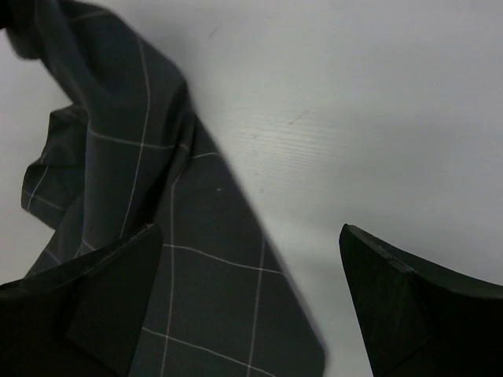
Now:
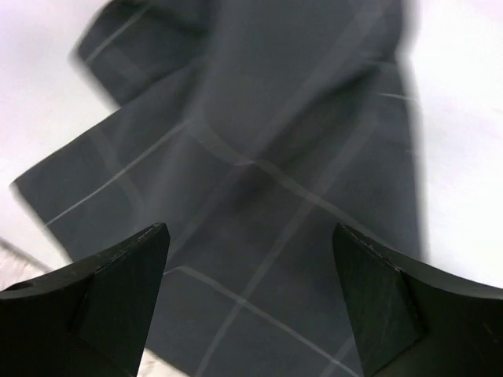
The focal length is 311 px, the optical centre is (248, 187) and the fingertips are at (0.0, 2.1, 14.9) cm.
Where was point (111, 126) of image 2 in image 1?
[53, 244]
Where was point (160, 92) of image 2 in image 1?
[72, 212]
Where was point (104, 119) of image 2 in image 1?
[48, 242]
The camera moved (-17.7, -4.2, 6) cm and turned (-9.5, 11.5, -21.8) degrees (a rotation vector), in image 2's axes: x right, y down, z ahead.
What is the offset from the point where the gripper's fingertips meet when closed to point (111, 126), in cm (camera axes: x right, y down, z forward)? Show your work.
In image 1: (53, 244)
Lens distortion: small
With the camera's turn undone = (53, 244) rotated by (9.5, -11.5, 21.8) degrees = (-46, 95)
Parallax in x = -46 - 111 = -157 px
Pixels from centre = -46 - 248 = -294 px
Depth = (focal length * move right - pixels from centre * move ahead) / parallax = (311 * (-17.7) - (-294) * 6) / (-157) = (-5504.7 - (-1764)) / (-157) = -3740.7 / (-157) = 23.8 cm
Right of the camera = (x - centre x) * depth / focal length = (111 - 248) * 23.8 / 311 = -10.5 cm
Down from the camera = (y - centre y) * depth / focal length = (126 - 187) * 23.8 / 311 = -4.7 cm
From the fingertips = (right, down, depth) - fingertips = (-10.5, -4.7, 23.8) - (0.0, 2.1, 14.9) = (-10.5, -6.8, 8.9) cm
Between the fingers? no
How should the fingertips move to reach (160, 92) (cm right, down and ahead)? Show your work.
In image 1: (72, 212)
Lens distortion: small
With the camera's turn undone = (72, 212) rotated by (9.5, -11.5, 21.8) degrees = (-11, 69)
Parallax in x = -11 - 160 = -171 px
Pixels from centre = -11 - 248 = -259 px
Depth = (focal length * move right - pixels from centre * move ahead) / parallax = (311 * (-17.7) - (-259) * 6) / (-171) = (-5504.7 - (-1554)) / (-171) = -3950.7 / (-171) = 23.1 cm
Right of the camera = (x - centre x) * depth / focal length = (160 - 248) * 23.1 / 311 = -6.5 cm
Down from the camera = (y - centre y) * depth / focal length = (92 - 187) * 23.1 / 311 = -7.1 cm
From the fingertips = (right, down, depth) - fingertips = (-6.5, -7.1, 23.1) - (0.0, 2.1, 14.9) = (-6.5, -9.2, 8.2) cm
Between the fingers? no
